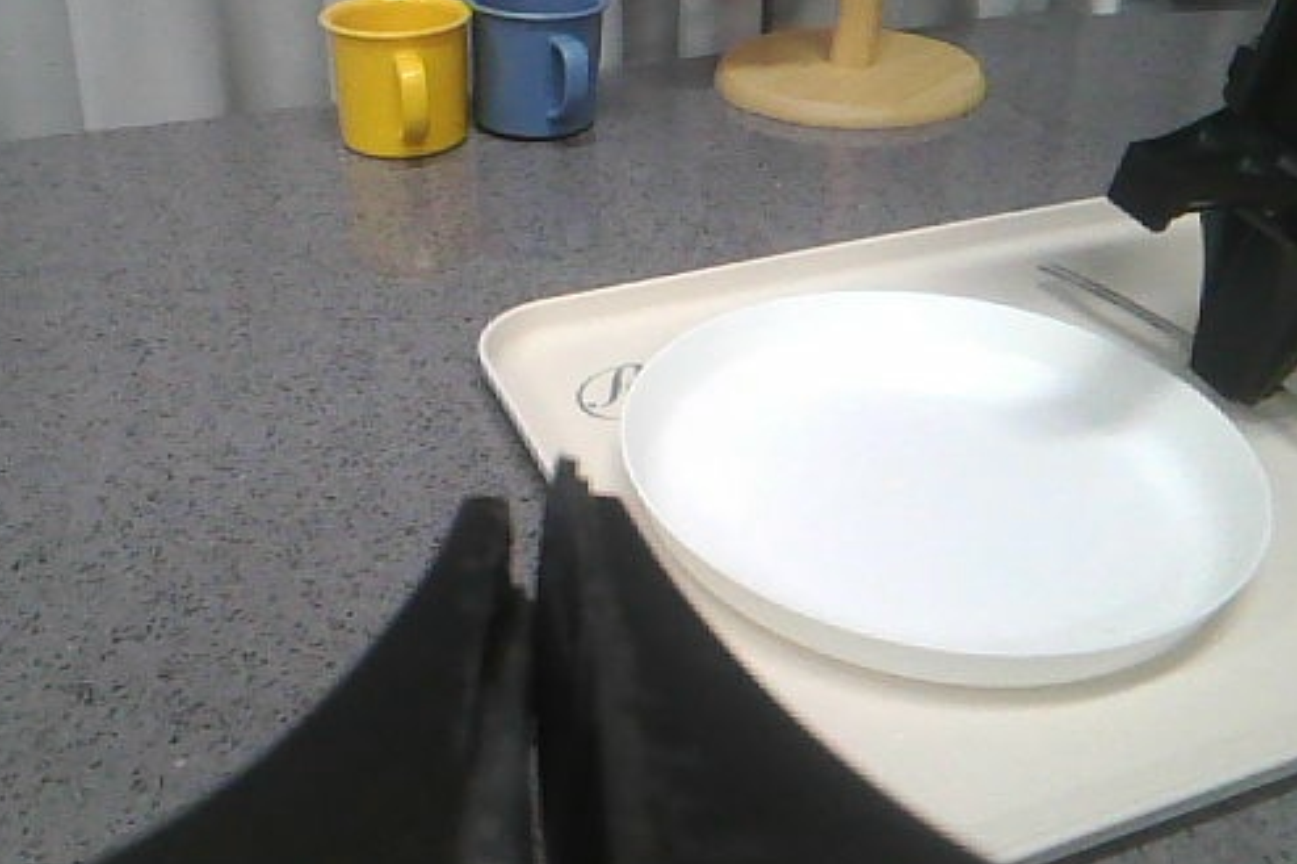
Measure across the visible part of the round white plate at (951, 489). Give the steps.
Physical size ≈ 17.6 cm
Edge pixels: (624, 443), (1266, 534)
Size in pixels = √((1266 - 624)² + (534 - 443)²) = 648 px
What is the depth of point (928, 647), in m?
0.315
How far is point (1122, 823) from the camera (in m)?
0.280
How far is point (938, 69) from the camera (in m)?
0.737
